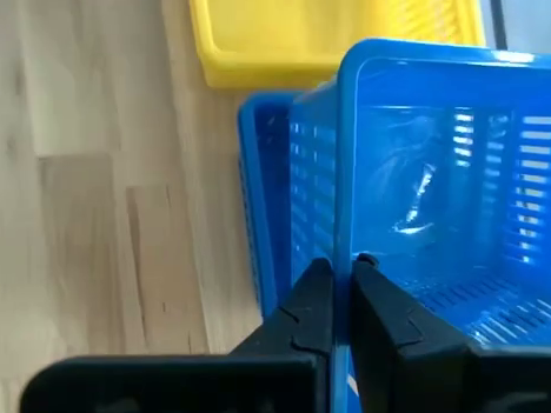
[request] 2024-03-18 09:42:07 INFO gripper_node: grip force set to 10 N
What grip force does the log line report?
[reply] 10 N
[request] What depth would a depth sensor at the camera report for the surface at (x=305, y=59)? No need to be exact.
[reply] 233 millimeters
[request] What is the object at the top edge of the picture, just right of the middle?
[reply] A yellow plastic basket
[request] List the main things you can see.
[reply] Blue baskets, a yellow basket, a black gripper, a wood-patterned surface
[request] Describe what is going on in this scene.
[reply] A black gripper is closed on the rim of a blue plastic basket with slotted sides. Another blue container sits beneath or beside it, and a yellow one is nearby. They are on a light wood-patterned surface.
